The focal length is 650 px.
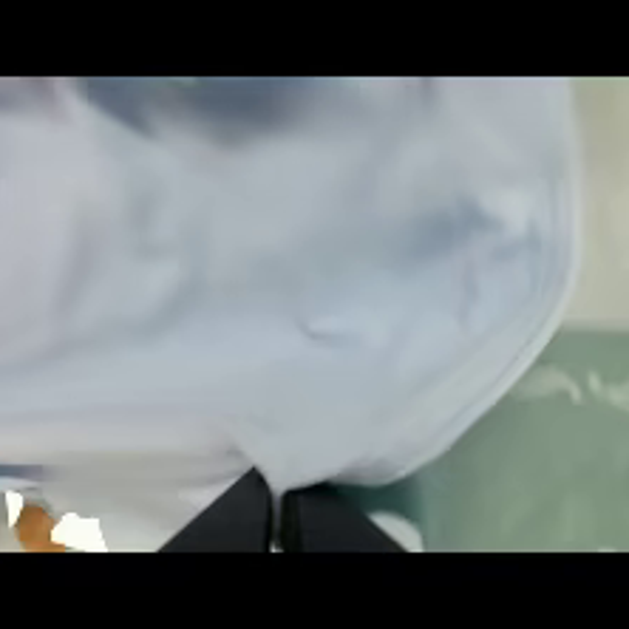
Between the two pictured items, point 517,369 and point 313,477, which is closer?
point 313,477

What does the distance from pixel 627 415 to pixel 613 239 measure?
66mm

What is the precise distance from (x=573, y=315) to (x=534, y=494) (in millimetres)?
78

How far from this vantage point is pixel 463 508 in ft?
0.926

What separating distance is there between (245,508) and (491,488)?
6.15 inches

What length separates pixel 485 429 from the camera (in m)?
0.268

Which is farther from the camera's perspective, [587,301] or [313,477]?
[587,301]

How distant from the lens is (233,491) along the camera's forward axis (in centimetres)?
16.2

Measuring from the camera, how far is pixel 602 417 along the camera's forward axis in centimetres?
25.1

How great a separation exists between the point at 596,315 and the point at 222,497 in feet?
0.509

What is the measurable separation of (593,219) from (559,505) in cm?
11.5

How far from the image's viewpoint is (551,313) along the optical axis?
0.805 ft

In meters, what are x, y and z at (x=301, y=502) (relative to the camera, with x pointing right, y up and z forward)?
(-0.003, -0.046, 0.157)

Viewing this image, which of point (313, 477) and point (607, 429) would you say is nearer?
point (313, 477)

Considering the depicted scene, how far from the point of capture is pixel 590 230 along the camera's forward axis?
0.233 m

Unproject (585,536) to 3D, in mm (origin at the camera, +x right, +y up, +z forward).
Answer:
(108, -90, 265)

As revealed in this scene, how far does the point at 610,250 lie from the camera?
0.763ft

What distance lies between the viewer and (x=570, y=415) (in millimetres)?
255

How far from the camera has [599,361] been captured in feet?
0.805

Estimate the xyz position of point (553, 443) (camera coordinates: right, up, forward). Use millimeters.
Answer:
(94, -51, 260)

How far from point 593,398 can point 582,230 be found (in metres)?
0.064
